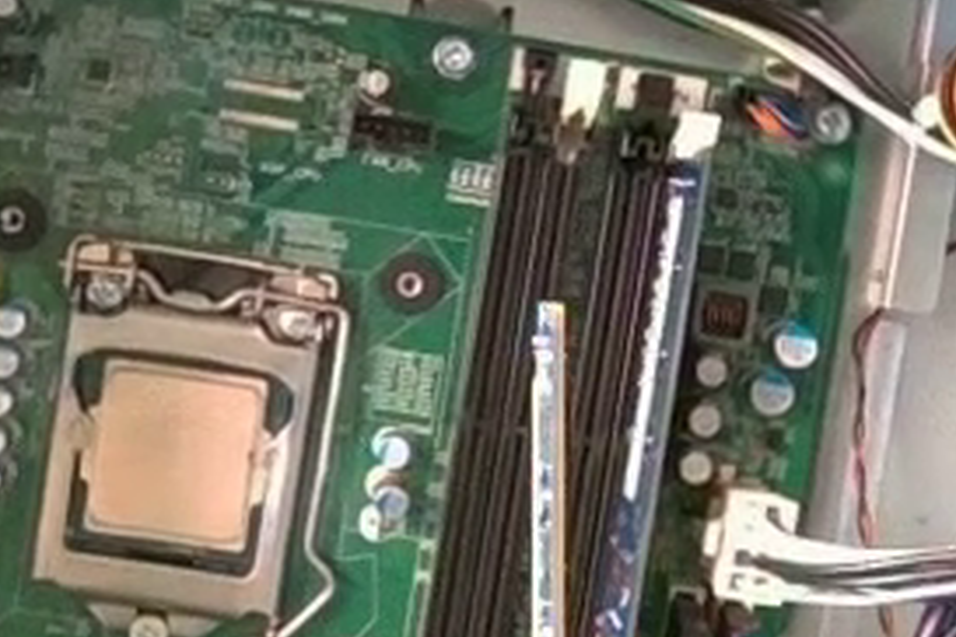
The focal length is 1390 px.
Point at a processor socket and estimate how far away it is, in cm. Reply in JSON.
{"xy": [197, 400], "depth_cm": 25.6}
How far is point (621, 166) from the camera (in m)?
0.256
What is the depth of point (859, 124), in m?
0.265
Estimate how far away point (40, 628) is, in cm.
26.2
